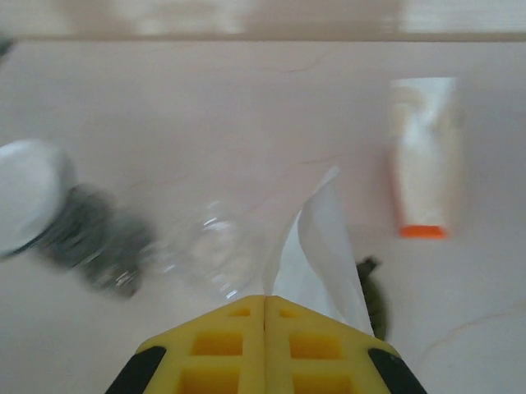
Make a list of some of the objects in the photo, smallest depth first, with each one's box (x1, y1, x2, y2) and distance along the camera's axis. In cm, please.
jar with white lid: [0, 140, 155, 296], 26.7 cm
clear plastic cup: [141, 203, 265, 299], 41.7 cm

